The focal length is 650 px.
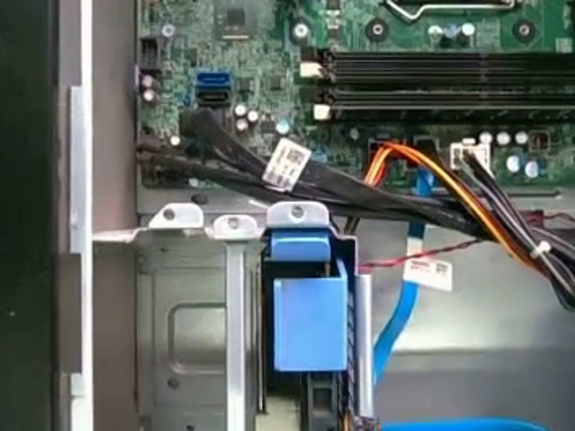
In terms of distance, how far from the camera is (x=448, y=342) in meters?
0.340

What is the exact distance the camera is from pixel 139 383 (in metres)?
0.334

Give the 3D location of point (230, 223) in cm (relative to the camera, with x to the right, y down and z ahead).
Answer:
(-1.6, 0.2, 18.4)

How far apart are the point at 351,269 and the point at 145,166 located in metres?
0.149

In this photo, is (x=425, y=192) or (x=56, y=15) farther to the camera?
(x=425, y=192)

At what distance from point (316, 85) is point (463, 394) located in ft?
0.586

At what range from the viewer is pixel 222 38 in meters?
0.322

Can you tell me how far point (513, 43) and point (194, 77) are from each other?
16.1cm

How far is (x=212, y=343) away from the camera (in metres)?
0.337

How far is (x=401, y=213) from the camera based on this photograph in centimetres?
26.7

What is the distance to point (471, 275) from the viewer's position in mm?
341

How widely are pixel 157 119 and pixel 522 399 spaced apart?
0.239m

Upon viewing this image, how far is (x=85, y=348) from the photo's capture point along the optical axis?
0.566ft

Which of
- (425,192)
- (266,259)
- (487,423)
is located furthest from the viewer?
(425,192)

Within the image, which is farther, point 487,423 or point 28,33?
point 487,423

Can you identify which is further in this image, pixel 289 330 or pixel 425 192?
pixel 425 192

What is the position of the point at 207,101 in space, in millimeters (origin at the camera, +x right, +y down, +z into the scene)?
(-39, -56, 316)

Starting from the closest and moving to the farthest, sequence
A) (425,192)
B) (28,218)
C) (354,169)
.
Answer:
(28,218)
(425,192)
(354,169)

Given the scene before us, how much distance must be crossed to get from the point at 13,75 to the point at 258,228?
7.6 cm

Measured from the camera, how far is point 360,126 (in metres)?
0.320

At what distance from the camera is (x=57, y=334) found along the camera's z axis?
6.65 inches

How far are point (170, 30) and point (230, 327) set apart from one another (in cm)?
18.9

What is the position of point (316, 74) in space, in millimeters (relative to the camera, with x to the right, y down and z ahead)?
(14, -67, 305)
